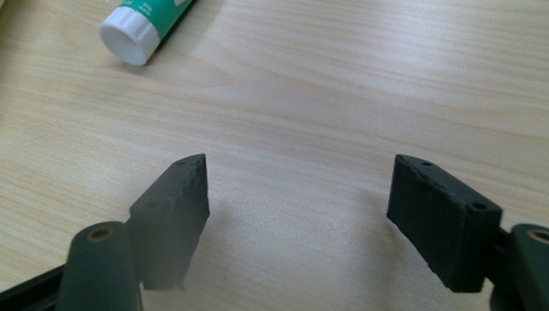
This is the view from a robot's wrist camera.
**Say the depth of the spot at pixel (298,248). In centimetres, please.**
It's 10.6 cm away.

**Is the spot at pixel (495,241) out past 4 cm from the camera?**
Yes.

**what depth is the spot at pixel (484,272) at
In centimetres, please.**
Approximately 6.5 cm.

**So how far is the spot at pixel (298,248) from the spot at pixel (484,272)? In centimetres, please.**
Best guess: 5.8 cm.

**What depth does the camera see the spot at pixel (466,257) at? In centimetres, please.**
The spot at pixel (466,257) sits about 6.4 cm away.

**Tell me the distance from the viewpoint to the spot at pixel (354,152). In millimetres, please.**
125 mm from the camera.

